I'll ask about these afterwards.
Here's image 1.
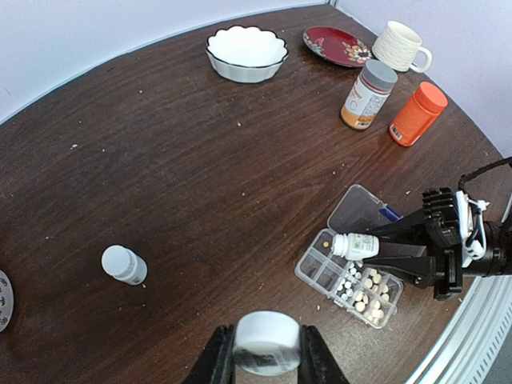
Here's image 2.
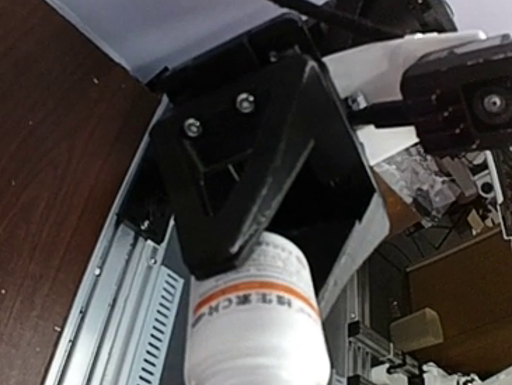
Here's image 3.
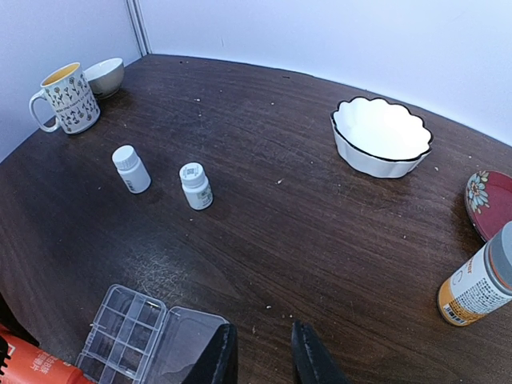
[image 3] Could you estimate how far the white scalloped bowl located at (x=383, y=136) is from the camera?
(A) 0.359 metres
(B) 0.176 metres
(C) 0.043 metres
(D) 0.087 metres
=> A
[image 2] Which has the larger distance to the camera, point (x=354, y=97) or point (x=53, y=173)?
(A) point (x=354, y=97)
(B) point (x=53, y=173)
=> B
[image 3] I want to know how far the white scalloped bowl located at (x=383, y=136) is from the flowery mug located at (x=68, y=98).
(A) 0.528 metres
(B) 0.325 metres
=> A
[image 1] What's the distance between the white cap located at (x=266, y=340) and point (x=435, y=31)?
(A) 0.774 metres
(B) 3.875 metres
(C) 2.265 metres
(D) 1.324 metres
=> A
